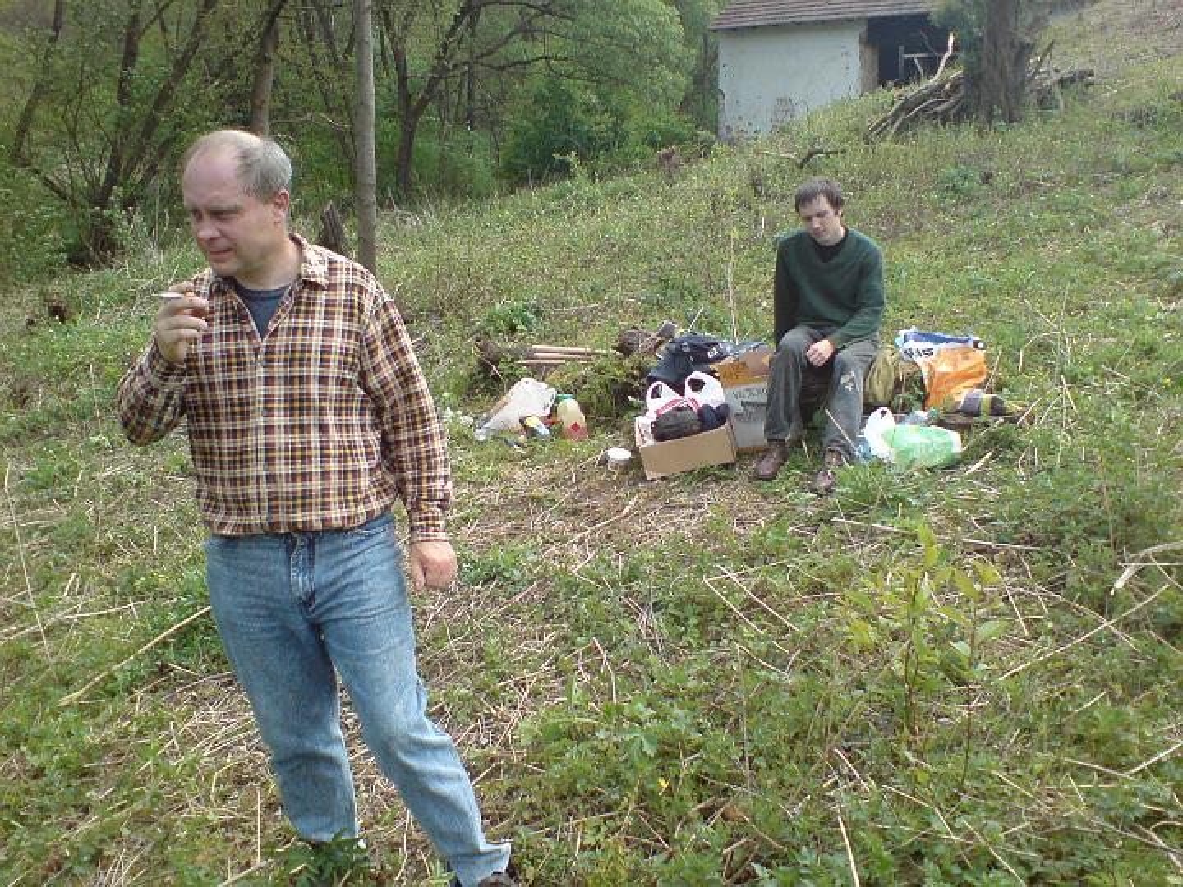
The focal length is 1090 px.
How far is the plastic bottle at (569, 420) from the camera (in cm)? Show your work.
Edges: (563, 395), (578, 439)
Real size ≈ 30.0 cm
Size in the image = sqrt((578 - 563)^2 + (439 - 395)^2) = 46 px
Depth = focal length * real size / size in the image = 1090 * 30.0 / 46 = 710.9 cm
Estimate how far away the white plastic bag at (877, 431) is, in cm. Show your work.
Edges: (885, 407), (878, 459)
Real size ≈ 26.5 cm
Size in the image = sqrt((885 - 878)^2 + (459 - 407)^2) = 52 px
Depth = focal length * real size / size in the image = 1090 * 26.5 / 52 = 555.5 cm
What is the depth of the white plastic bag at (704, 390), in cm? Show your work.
Edges: (684, 390), (723, 390)
Real size ≈ 22.7 cm
Size in the image = 723 - 684 = 39 px
Depth = focal length * real size / size in the image = 1090 * 22.7 / 39 = 634.4 cm
